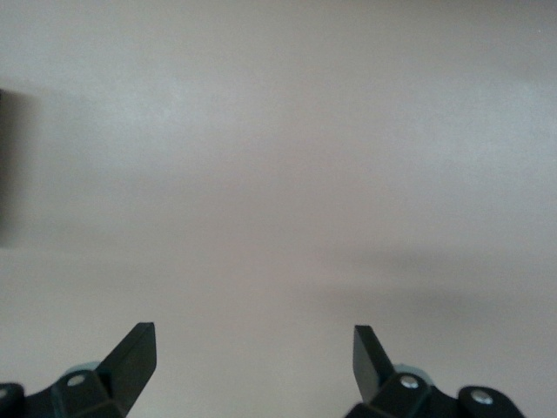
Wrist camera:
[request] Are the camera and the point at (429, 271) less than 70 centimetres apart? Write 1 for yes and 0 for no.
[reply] 1
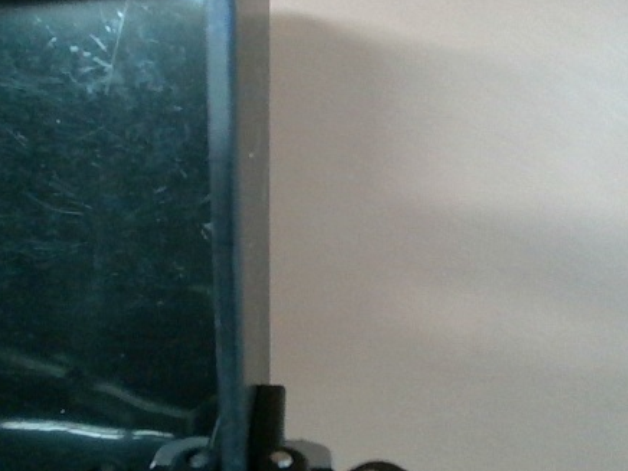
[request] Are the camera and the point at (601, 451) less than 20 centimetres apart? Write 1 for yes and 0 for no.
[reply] 0
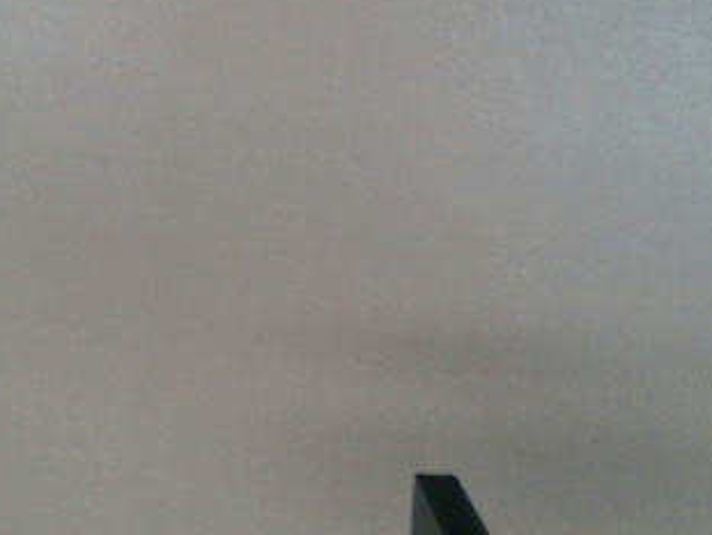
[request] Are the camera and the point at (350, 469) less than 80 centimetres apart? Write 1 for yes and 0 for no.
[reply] 1
